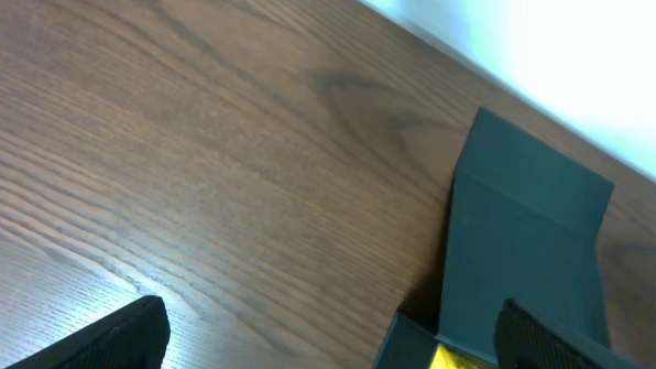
1. Find the depth of the lid at (524,245). Use a full sentence.
From where the picture was taken, the lid at (524,245) is about 37.1 centimeters away.
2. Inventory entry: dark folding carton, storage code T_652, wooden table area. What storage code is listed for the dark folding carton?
The storage code listed is T_652.
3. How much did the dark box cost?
Can't tell from the photo.
4. Where along the depth axis is the point at (546,46), counting from the camera? Use a full sentence.
The point at (546,46) sits 36.0 centimeters from the camera.
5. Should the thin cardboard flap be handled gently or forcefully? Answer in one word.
Gently
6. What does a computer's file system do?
It organises how files are stored and found on a drive.
7. is the spot at (502,8) further away than 70 centimeters from cam
no
8. Checking: how far is the spot at (192,205) from my camera right now? Use a full sentence.
Seen from the camera, the spot at (192,205) lies at a depth of 33.1 centimeters.
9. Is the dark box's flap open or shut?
It's open.
